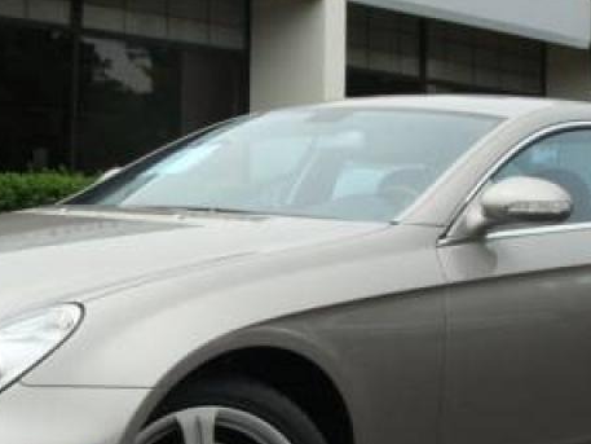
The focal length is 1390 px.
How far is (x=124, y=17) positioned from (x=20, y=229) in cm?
1406

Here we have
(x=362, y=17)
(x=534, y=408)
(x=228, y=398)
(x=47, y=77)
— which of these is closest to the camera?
(x=228, y=398)

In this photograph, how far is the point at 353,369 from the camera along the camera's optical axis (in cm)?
379

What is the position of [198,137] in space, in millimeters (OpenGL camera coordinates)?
(-373, 324, -5339)

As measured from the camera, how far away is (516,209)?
4075 mm

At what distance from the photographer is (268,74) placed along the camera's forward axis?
1932 cm

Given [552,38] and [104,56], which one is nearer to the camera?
[104,56]

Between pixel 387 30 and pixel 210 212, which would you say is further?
pixel 387 30

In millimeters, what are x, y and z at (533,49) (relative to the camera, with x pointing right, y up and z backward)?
(4235, 3064, -24772)

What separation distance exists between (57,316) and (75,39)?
14463 millimetres

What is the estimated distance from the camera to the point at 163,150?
17.6 ft

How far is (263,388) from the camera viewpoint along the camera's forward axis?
360 cm

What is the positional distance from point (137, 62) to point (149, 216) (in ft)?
46.7

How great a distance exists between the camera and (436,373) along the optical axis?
13.1 ft

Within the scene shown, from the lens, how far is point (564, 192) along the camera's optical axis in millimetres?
4261

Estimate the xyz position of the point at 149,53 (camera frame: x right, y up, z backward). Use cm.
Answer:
(-195, 224, -1848)

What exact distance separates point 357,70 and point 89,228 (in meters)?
17.2

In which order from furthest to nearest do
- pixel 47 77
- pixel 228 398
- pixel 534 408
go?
pixel 47 77 > pixel 534 408 > pixel 228 398

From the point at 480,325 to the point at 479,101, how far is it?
1.09 meters

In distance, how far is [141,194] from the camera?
15.9 feet

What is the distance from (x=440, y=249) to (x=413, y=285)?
0.65 feet

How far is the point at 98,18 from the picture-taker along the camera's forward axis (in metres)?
17.7

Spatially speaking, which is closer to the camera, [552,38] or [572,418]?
[572,418]
